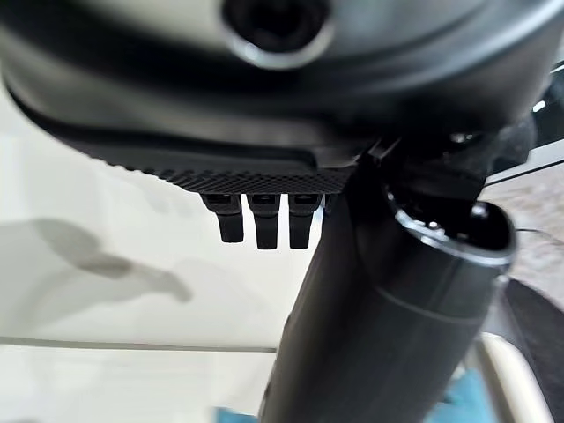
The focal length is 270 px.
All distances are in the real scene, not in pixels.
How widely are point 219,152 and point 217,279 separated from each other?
13.57 inches

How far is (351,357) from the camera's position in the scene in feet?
0.268

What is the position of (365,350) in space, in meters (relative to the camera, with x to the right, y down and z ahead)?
(0.021, 0.038, 0.079)

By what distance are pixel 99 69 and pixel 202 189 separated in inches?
2.16

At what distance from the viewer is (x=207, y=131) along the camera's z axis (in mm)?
58

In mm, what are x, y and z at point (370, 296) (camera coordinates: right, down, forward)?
(21, 21, 75)

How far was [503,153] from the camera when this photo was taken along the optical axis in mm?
69

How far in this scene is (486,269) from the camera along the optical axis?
0.205ft

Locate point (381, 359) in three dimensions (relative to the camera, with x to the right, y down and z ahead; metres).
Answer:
(0.025, 0.040, 0.078)

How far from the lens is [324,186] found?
3.61 inches

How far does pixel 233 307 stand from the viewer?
1.314 feet

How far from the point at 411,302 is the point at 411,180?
0.106 ft

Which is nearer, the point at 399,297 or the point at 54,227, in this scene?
the point at 399,297

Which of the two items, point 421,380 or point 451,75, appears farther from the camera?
point 421,380

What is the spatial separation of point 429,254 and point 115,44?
0.247 feet

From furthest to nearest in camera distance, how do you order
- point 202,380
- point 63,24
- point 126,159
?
point 202,380, point 126,159, point 63,24

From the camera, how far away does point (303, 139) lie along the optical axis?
59 millimetres

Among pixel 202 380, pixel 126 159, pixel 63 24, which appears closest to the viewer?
pixel 63 24

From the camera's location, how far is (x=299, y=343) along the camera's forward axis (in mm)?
97

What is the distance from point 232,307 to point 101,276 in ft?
0.594

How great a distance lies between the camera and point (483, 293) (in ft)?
0.217

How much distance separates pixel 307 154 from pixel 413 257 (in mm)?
37

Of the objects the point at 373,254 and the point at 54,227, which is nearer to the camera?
the point at 373,254
